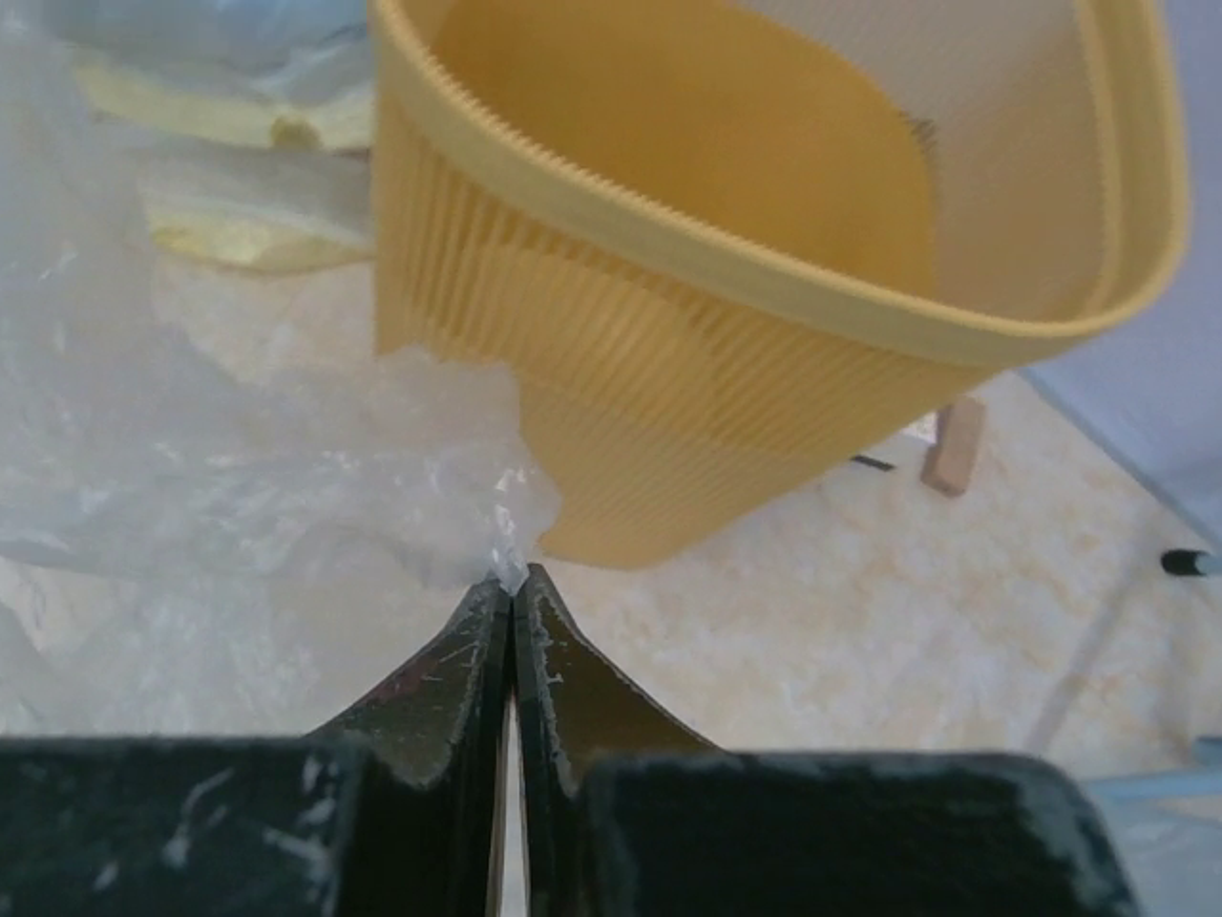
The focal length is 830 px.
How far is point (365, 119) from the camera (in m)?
0.436
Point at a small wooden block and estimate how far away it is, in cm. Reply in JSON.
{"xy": [948, 469], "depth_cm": 55.1}
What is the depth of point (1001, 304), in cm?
28.6
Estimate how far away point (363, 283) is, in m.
0.510
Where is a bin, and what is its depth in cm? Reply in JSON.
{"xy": [774, 211], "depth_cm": 45.6}
